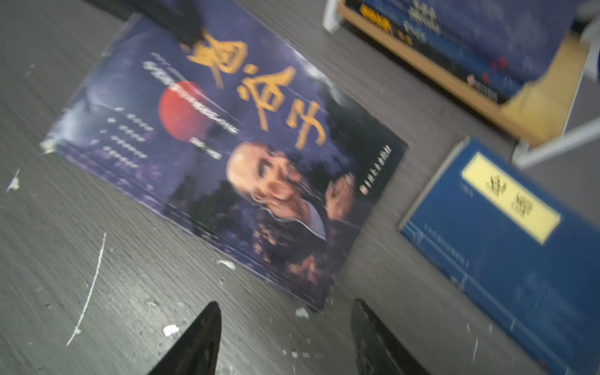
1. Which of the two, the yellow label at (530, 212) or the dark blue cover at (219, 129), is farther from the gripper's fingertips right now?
the yellow label
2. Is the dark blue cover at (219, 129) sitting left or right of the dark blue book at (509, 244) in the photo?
left
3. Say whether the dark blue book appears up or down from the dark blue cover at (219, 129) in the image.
down
